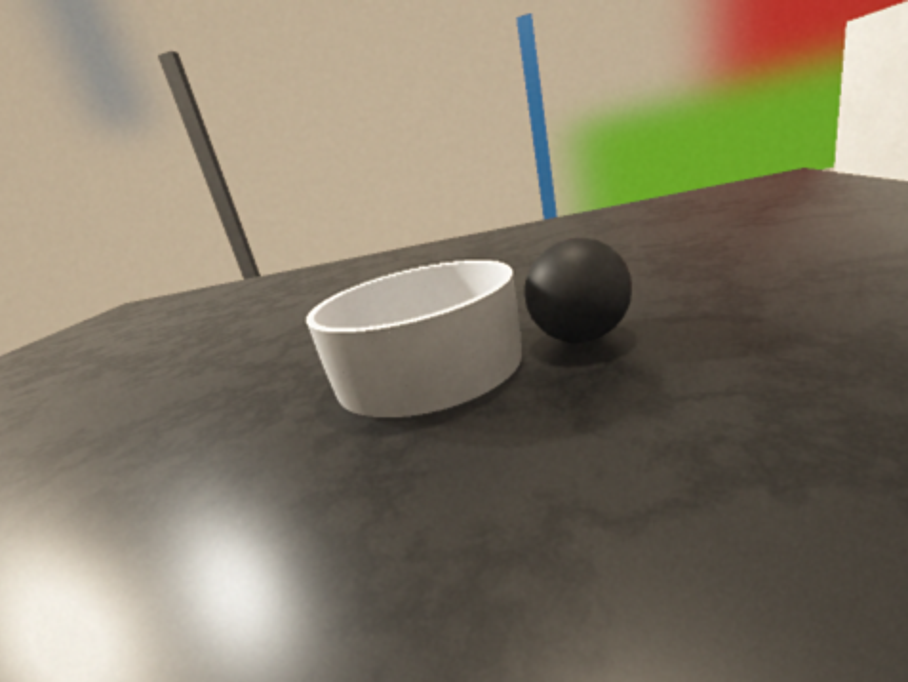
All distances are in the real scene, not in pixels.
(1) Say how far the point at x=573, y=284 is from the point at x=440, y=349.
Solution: About 8.8 cm.
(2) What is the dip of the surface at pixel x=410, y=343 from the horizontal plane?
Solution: About 89 degrees.
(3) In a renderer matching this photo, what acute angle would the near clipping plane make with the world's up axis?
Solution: About 20 degrees.
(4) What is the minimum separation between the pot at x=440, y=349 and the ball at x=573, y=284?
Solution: About 0.6 cm.
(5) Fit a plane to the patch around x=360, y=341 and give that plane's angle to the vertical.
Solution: About 0 degrees.
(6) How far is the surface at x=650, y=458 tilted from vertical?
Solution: About 90 degrees.
